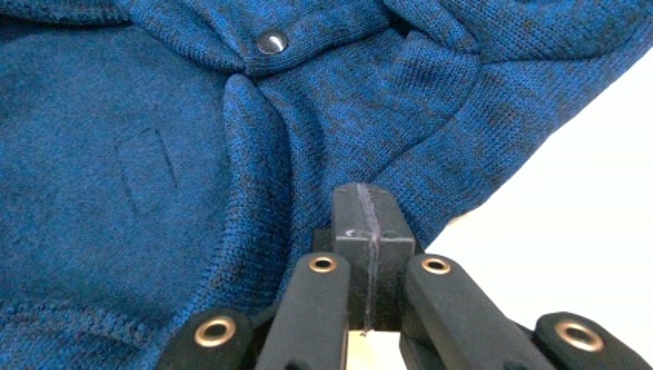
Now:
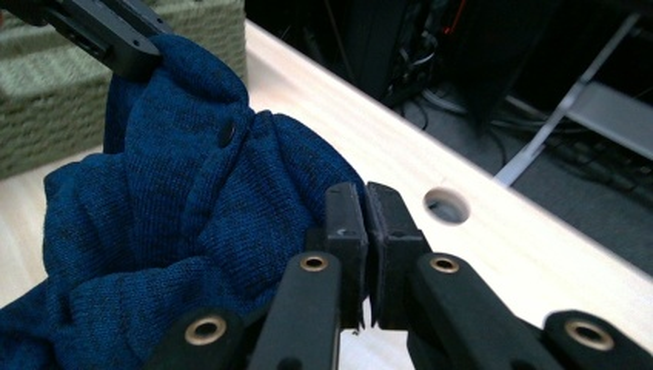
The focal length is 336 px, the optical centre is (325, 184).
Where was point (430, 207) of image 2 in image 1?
out of view
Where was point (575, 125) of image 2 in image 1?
out of view
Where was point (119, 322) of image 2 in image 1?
moved
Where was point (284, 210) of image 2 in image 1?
moved
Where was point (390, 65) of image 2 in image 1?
out of view
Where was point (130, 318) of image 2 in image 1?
moved
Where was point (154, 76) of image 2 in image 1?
moved
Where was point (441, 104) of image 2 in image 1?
out of view
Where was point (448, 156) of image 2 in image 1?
out of view
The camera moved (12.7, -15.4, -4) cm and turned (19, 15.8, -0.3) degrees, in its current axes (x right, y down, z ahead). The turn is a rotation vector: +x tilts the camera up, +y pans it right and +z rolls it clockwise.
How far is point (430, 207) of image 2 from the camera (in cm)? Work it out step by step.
In image 1: out of view, so can't triangulate
Estimated depth ≈ 37.2 cm
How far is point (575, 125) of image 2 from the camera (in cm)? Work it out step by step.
In image 1: out of view, so can't triangulate
Estimated depth ≈ 183.8 cm
